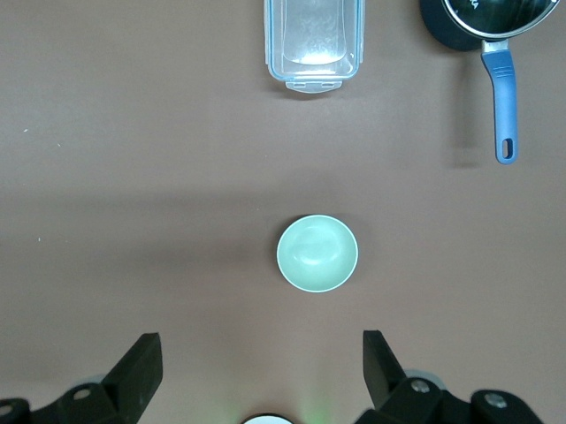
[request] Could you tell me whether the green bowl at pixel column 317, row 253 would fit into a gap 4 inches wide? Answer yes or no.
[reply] no
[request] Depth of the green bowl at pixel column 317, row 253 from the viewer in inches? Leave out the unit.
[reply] 24.3
